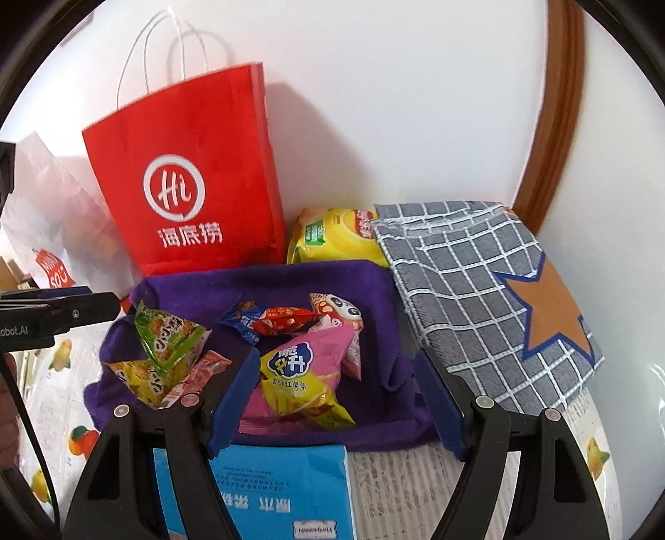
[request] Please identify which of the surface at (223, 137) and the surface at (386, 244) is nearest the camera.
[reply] The surface at (223, 137)
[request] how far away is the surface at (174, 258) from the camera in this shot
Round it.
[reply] 30 centimetres
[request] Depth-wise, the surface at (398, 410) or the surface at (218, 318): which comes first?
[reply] The surface at (398, 410)
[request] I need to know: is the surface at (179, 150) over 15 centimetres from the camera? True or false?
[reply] True
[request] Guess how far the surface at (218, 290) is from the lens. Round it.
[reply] 31 centimetres
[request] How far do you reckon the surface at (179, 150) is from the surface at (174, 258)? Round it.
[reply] 16 centimetres
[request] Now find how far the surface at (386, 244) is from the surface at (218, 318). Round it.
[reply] 22 centimetres
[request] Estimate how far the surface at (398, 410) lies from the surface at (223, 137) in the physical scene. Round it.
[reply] 29 centimetres
